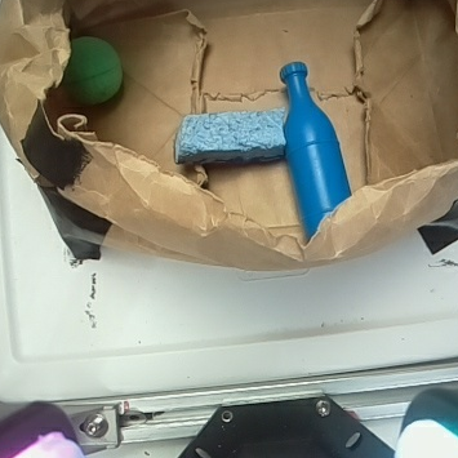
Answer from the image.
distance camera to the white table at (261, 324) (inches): 10.9
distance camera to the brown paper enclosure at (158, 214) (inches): 6.5
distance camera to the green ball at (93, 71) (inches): 10.3
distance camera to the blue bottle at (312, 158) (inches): 10.0
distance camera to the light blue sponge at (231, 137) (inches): 9.9
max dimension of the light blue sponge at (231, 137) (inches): 2.6
